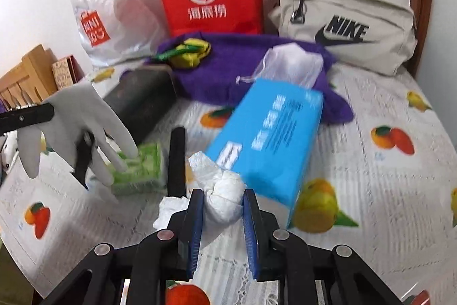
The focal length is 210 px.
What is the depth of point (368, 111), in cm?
26.8
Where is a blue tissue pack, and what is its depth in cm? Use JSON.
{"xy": [266, 140], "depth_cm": 17.9}
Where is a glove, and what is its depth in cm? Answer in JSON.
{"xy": [79, 108], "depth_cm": 16.7}
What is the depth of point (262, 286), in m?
0.146
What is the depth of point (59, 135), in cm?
16.3
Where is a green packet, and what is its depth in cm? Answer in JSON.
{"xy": [146, 174], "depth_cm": 21.7}
